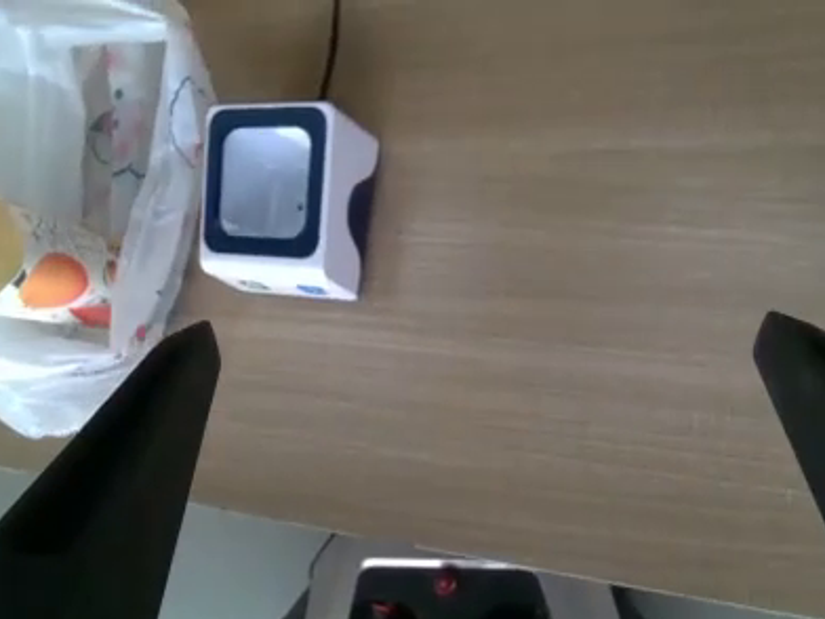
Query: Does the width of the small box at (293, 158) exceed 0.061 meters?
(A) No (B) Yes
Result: (B) Yes
